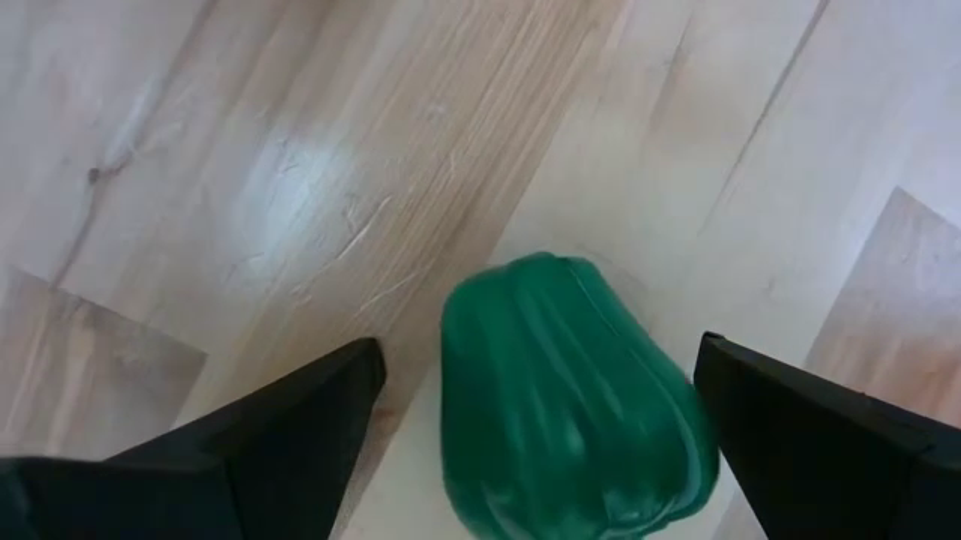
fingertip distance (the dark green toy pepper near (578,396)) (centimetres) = 2.8
